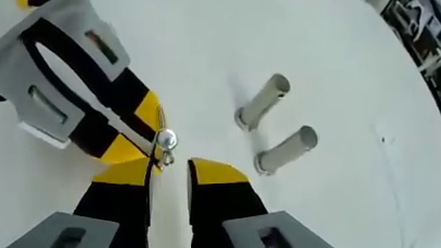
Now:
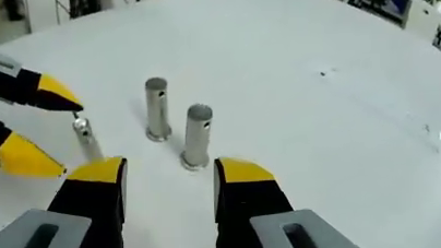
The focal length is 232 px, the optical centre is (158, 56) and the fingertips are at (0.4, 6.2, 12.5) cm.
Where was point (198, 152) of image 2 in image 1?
[276, 161]
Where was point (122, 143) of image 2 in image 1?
[205, 115]
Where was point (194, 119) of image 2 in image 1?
[301, 139]
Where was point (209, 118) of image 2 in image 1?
[312, 145]
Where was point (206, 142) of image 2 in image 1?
[292, 160]
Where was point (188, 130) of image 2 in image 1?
[286, 142]
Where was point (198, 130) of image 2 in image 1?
[295, 148]
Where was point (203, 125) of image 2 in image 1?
[305, 148]
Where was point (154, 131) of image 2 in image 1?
[245, 118]
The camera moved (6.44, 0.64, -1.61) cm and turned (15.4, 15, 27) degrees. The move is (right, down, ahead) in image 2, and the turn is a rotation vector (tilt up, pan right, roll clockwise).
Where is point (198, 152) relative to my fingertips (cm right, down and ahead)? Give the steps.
In image 1: (276, 161)
Lens distortion: too large to triangulate
Depth by eye ~ 17.6 cm
Right of the camera ~ 3.2 cm
Down from the camera ~ 7.8 cm
Offset = (right, down, depth) - fingertips = (3.2, 7.8, 17.6) - (0.4, 6.2, 12.5) = (2.8, 1.6, 5.1) cm
Between the fingers? no
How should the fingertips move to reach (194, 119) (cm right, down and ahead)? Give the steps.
In image 1: (301, 139)
Lens distortion: too large to triangulate
Depth by eye ~ 16.0 cm
Right of the camera ~ 2.6 cm
Down from the camera ~ 4.5 cm
Offset = (right, down, depth) - fingertips = (2.6, 4.5, 16.0) - (0.4, 6.2, 12.5) = (2.2, -1.7, 3.5) cm
Between the fingers? no
